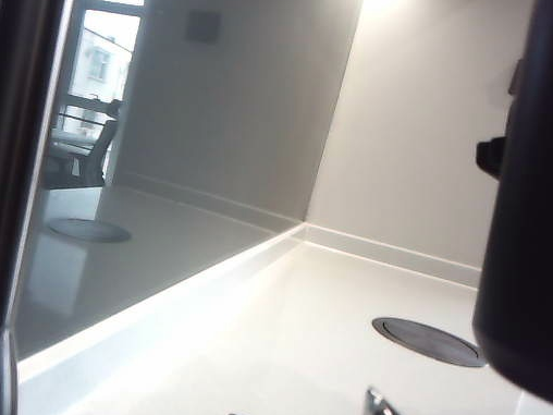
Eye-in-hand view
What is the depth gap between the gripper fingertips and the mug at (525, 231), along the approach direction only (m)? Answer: approximately 0.042m
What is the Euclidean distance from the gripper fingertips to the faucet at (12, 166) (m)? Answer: approximately 0.111m
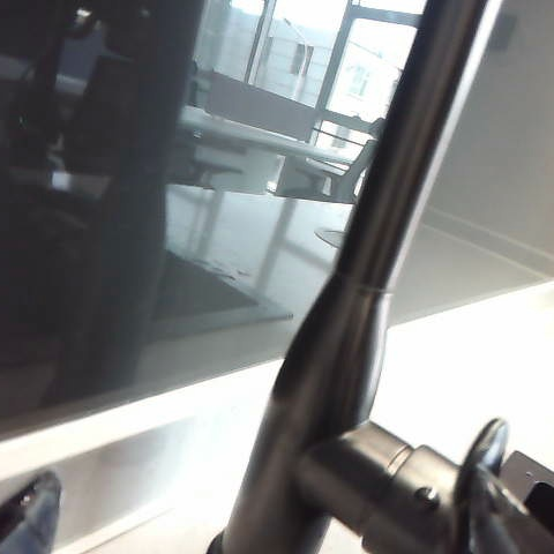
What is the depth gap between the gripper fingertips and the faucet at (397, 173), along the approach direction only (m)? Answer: approximately 0.109m
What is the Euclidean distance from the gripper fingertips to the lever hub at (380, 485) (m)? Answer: approximately 0.099m
